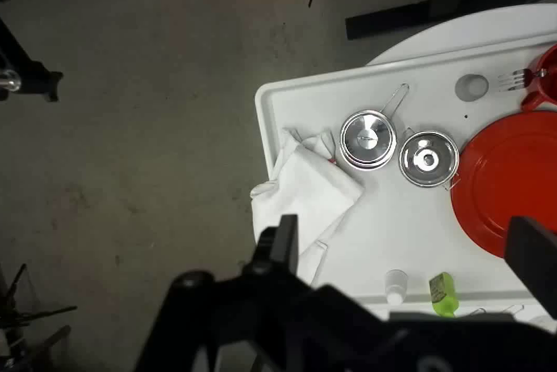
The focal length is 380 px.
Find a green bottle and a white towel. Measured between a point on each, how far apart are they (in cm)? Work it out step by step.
Green bottle: at (443, 287), depth ≈ 67.4 cm
White towel: at (310, 189), depth ≈ 66.8 cm
Offset across the image ≈ 29.0 cm
Depth offset = 67.4 - 66.8 = 0.6 cm
Straight-line distance = sqrt(offset across the image^2 + depth offset^2) = sqrt(29.0^2 + 0.6^2) = 29.0 cm
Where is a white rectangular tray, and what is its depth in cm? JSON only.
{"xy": [401, 232], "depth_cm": 71.8}
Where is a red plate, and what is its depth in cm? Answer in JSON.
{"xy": [540, 166], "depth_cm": 63.8}
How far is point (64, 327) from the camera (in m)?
1.976
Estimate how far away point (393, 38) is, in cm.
136.6
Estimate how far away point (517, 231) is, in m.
0.151
